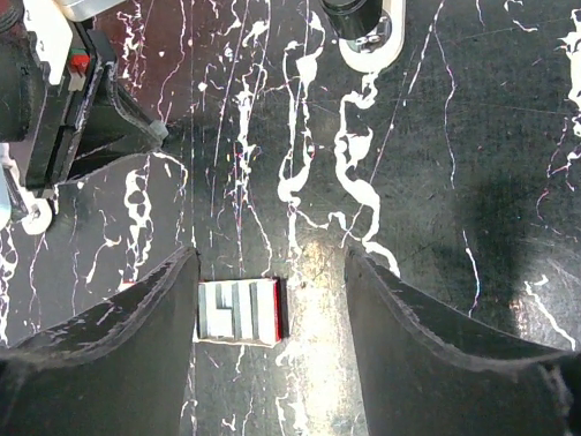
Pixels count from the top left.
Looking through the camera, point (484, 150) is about 24.0 cm away.
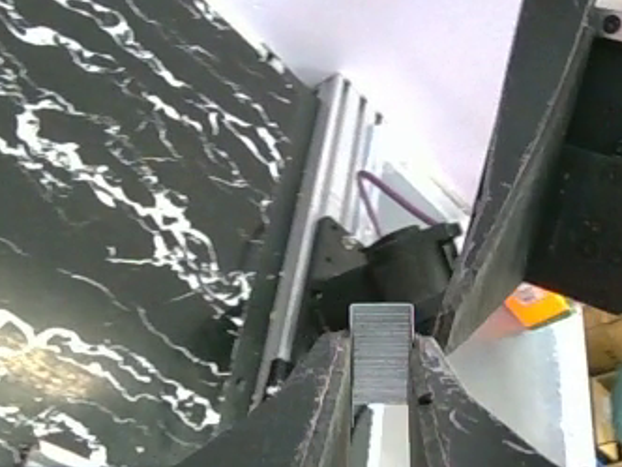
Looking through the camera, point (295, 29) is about 81.1 cm away.
